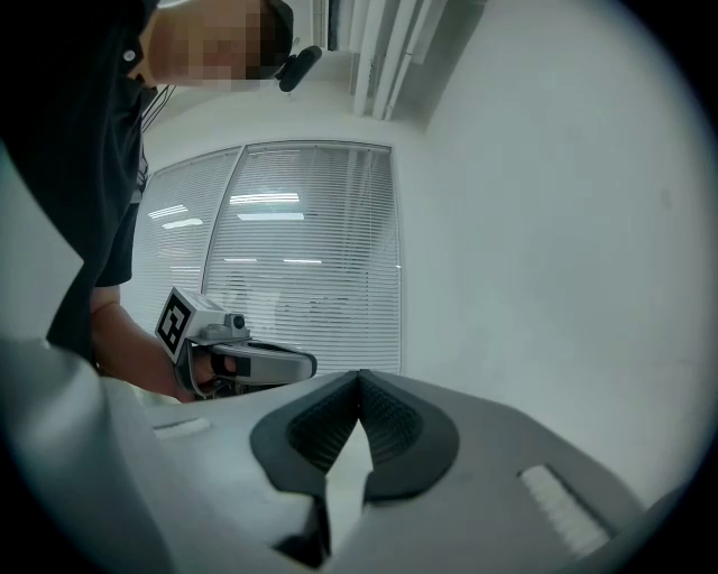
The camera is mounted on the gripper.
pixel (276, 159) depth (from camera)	37.2 inches
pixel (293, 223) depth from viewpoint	34.7 inches
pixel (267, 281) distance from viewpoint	32.2 inches
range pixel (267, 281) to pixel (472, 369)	43.8 inches
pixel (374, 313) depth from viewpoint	33.9 inches
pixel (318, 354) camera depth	31.3 inches
